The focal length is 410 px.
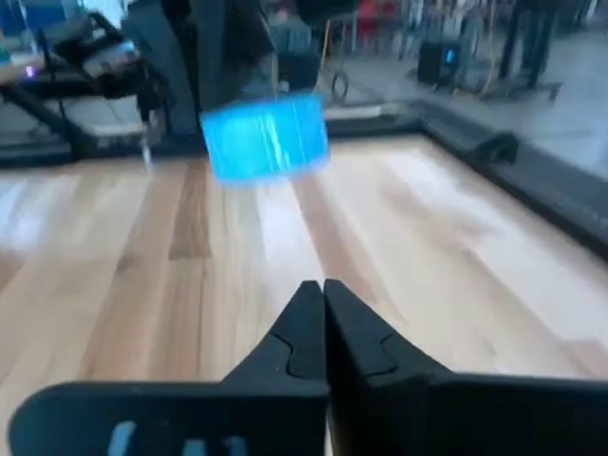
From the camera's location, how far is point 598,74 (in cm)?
460.1

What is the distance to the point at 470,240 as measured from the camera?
387 millimetres

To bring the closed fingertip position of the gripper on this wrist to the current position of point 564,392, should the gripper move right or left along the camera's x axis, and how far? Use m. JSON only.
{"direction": "right", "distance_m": 0.019}

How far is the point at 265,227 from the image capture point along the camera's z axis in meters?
0.411

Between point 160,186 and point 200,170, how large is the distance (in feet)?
0.215

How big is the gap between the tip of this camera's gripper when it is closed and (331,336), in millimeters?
26

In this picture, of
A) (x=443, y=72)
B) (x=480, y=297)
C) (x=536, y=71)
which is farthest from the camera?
(x=443, y=72)

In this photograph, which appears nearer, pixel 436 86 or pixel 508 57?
pixel 508 57

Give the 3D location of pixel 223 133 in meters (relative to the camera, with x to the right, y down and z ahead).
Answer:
(-0.035, -0.040, 0.174)

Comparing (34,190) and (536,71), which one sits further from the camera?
(536,71)

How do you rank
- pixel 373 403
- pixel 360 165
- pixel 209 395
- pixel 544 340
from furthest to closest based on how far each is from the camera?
pixel 360 165
pixel 544 340
pixel 373 403
pixel 209 395

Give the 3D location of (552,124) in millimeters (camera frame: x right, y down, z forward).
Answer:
(2009, -836, 3446)

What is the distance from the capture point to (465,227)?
0.408 meters

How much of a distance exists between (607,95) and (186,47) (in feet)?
16.558

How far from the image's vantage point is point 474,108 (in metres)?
3.901

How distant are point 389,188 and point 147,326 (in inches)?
12.47

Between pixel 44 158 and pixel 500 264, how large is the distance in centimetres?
59.0

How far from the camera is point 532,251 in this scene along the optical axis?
370 mm

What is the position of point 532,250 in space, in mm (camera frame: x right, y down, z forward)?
(200, 20, 372)

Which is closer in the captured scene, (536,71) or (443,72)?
(536,71)

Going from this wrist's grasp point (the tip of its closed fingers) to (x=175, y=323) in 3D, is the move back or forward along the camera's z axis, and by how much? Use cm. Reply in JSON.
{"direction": "forward", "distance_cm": 18.0}

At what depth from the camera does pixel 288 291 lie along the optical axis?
0.322 metres

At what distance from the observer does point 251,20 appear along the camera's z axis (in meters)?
0.227

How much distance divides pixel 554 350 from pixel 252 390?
29.3 cm

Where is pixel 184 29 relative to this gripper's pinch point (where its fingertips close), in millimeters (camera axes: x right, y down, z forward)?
(-70, -130, 115)

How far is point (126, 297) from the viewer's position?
1.033 feet

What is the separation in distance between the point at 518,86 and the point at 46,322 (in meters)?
4.804
